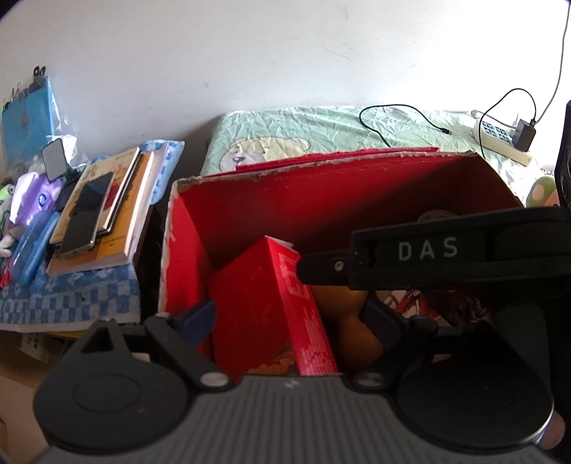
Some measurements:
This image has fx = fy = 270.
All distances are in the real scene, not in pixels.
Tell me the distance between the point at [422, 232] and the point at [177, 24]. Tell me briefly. About 564 mm.
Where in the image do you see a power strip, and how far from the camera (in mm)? [500, 138], 431 mm
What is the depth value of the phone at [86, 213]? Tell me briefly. 309 mm from the camera.
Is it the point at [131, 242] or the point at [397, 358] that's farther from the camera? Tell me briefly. The point at [131, 242] sits farther back.
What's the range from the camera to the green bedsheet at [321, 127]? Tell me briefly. Estimated at 475 mm.
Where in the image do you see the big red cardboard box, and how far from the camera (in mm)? [321, 192], 222 mm
